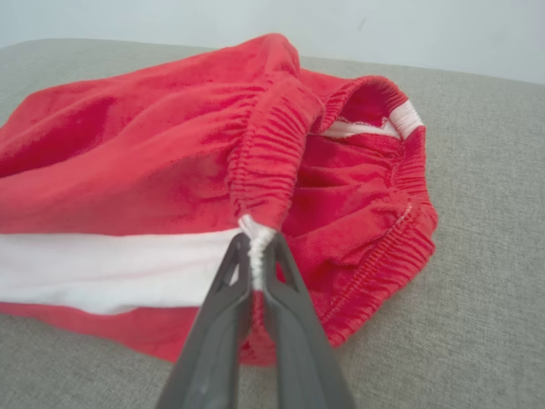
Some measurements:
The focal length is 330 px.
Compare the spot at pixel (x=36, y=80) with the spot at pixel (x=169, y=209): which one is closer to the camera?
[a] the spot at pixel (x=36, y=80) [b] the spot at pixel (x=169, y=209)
b
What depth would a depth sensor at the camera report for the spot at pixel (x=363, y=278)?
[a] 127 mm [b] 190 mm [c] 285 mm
a
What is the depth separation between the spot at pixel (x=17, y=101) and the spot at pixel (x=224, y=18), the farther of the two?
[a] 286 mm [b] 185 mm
a
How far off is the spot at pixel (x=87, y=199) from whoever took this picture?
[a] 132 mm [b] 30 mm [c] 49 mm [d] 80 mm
a
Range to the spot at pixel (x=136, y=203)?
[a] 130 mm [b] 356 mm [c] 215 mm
a
